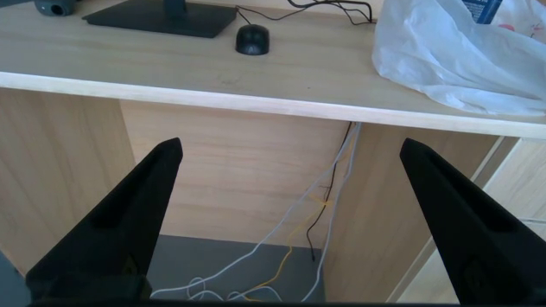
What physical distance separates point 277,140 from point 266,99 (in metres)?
0.595

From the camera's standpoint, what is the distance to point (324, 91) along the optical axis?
33.2 cm

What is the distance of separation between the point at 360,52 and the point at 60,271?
479 mm

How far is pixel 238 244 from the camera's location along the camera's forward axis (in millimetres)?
1191

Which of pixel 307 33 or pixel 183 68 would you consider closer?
pixel 183 68

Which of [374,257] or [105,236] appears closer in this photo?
[105,236]

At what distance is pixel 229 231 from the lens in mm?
1188

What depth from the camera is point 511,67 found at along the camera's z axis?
0.287m

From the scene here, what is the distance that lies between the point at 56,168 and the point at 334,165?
74.8 cm

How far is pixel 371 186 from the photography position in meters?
0.710

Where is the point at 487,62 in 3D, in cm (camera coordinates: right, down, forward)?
(22.6, -9.6, 30.0)

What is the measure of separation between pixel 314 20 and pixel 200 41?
28.3 cm

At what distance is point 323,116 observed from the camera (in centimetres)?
31.2

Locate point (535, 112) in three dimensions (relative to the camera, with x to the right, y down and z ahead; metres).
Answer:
(0.290, -0.045, 0.316)

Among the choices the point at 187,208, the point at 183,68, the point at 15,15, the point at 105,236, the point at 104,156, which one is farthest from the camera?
the point at 187,208

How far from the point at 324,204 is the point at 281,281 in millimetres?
356

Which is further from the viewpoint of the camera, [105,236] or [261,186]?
[261,186]

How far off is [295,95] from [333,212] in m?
0.775

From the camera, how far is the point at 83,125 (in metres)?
0.709

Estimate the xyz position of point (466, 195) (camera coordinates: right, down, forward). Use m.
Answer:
(0.065, 0.014, 0.095)

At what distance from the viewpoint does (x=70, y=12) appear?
494 millimetres

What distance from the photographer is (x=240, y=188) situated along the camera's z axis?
103.0 cm

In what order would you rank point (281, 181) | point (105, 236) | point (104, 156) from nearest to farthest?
point (105, 236), point (104, 156), point (281, 181)
